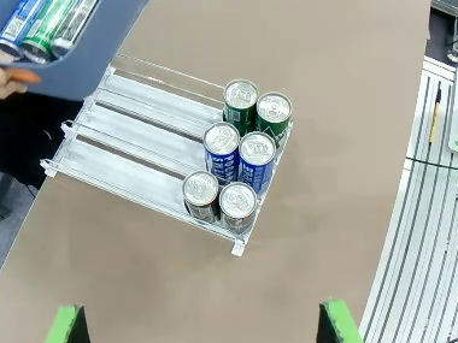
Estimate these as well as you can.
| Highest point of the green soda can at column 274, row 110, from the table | 146 mm |
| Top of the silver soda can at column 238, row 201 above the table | 129 mm |
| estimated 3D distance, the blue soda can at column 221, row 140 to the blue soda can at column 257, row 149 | 52 mm |
